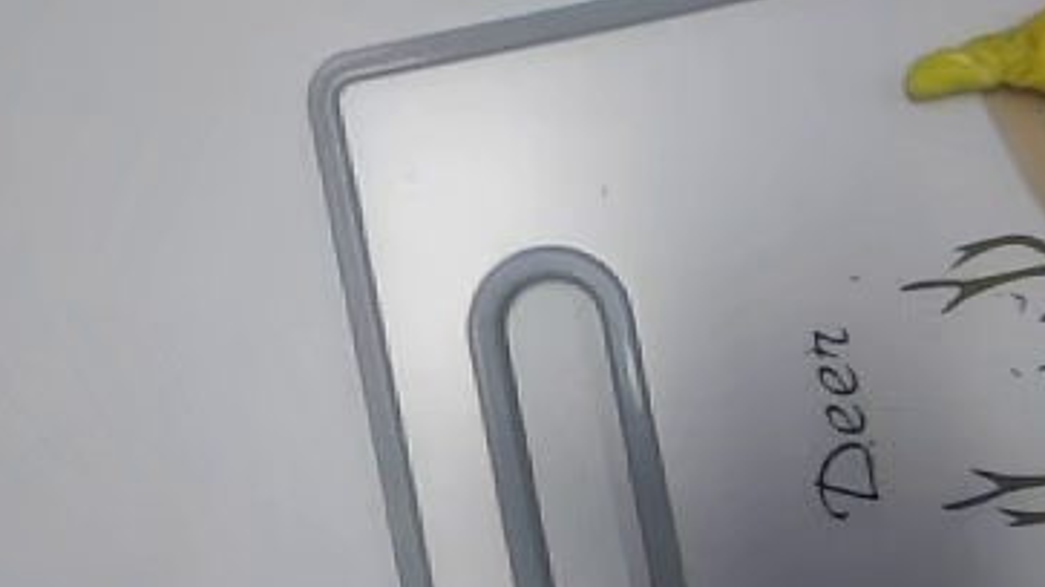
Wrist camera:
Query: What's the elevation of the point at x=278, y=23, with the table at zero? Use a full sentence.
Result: Relative to the table, the height of the point at x=278, y=23 is 0.0 cm.
